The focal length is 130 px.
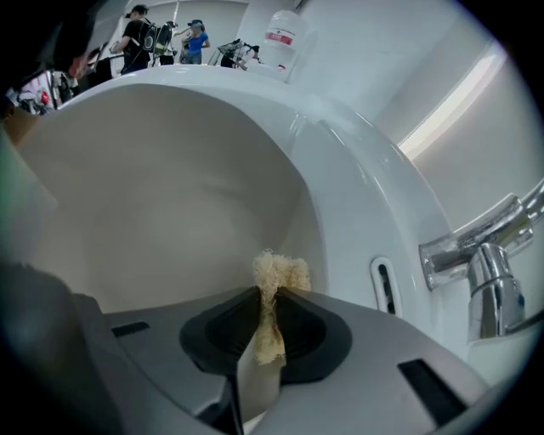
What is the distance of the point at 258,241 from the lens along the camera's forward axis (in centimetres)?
16.3

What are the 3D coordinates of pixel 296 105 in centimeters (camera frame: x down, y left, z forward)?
(-23.4, -5.4, 20.5)

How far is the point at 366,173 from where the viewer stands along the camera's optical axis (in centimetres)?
10.5

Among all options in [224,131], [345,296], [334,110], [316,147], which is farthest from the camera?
[334,110]

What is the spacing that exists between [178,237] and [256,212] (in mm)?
97

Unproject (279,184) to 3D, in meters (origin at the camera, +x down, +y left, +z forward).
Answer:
(-0.046, -0.012, 0.157)

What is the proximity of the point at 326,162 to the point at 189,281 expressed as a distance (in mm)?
210

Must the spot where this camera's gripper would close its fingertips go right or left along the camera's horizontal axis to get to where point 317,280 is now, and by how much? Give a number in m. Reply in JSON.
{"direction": "right", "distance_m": 0.057}

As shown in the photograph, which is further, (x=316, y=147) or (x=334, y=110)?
(x=334, y=110)

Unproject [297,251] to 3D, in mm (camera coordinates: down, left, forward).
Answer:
(34, -32, 142)

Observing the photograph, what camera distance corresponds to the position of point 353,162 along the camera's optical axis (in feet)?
0.375

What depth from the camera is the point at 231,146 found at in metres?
0.141

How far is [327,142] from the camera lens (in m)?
0.143

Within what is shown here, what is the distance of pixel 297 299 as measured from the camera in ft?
0.257

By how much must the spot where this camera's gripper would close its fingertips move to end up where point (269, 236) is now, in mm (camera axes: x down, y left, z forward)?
(-34, -6, 54)

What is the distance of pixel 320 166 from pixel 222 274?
181 mm

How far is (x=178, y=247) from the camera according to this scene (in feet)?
0.389

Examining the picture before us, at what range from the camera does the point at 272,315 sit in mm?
99

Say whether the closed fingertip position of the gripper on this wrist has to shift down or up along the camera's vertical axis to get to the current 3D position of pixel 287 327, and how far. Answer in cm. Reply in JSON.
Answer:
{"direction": "down", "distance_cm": 2.8}

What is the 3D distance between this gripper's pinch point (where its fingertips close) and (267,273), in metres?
0.010

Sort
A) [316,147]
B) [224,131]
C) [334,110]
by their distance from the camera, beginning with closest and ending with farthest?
[224,131]
[316,147]
[334,110]

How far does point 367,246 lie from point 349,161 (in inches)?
3.48

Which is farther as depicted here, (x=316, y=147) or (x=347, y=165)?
(x=316, y=147)

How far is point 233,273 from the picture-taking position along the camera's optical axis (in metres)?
0.152

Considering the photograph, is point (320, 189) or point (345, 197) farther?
point (320, 189)

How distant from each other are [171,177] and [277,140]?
19.7 centimetres

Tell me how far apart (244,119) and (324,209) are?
13.9 cm
